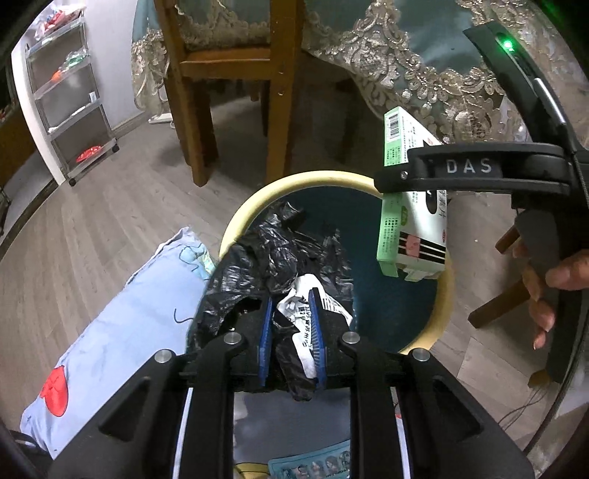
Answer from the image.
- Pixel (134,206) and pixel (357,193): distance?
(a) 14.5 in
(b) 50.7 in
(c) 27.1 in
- c
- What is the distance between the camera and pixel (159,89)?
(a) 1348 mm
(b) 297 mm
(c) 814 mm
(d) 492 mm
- d
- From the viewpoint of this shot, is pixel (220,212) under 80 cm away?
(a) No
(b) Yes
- b
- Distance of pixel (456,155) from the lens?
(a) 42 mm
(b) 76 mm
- b
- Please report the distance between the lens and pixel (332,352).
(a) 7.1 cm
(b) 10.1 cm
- a
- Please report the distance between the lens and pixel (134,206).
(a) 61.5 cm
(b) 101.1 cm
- a
